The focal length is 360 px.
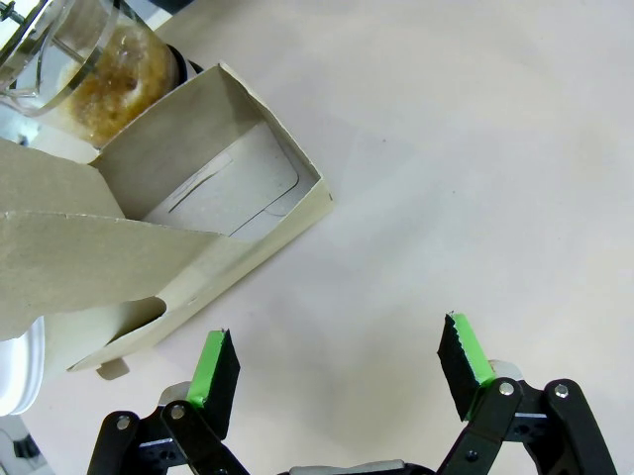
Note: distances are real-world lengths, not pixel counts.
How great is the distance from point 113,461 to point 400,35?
0.299 metres

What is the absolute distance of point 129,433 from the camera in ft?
0.255

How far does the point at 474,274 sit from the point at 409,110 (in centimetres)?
12.2

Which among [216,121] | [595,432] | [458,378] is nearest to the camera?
[595,432]

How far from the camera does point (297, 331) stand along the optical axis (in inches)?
9.36

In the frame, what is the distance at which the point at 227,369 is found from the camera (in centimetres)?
11.6

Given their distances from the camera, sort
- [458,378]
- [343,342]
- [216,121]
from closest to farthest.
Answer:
[458,378], [216,121], [343,342]

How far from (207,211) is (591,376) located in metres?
0.320

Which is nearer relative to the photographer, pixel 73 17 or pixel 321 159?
pixel 73 17

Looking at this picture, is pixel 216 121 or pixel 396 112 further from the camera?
pixel 396 112

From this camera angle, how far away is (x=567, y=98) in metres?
0.219

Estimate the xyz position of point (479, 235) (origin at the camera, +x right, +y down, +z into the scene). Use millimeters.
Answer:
(110, -5, 225)

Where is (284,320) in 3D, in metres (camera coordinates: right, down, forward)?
(-0.022, 0.053, 0.240)

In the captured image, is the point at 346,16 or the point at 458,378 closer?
the point at 458,378

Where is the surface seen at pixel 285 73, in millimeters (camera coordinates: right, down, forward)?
(-23, -128, 251)

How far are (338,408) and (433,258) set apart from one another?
0.121 meters

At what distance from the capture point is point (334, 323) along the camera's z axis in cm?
23.5

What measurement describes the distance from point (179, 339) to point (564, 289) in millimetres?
285

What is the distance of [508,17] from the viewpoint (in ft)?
0.751

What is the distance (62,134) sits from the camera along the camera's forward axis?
0.282m

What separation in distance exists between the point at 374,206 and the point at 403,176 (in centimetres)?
2.8

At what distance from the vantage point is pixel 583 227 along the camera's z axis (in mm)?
213

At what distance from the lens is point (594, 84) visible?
0.215 m
